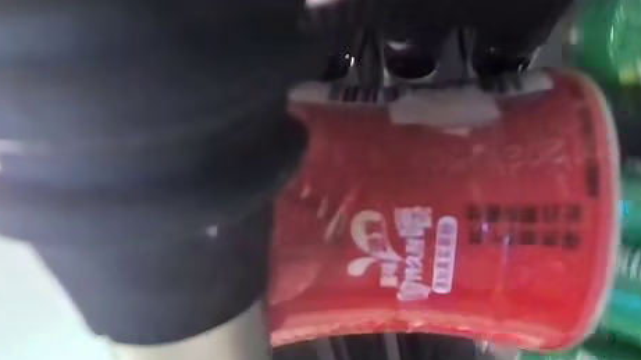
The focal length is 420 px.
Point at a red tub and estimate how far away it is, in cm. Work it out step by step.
Location: (449, 223)
Edge pixels: (442, 332), (447, 87)
Apparent size = √((447 - 442)² + (332 - 87)²) = 245 px
Actual size ≈ 6.2 cm
Depth = focal length · actual size / apparent size = 420 · 6.2 / 245 = 10.6 cm
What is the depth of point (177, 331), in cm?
7.1
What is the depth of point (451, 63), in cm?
15.2
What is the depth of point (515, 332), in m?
0.105
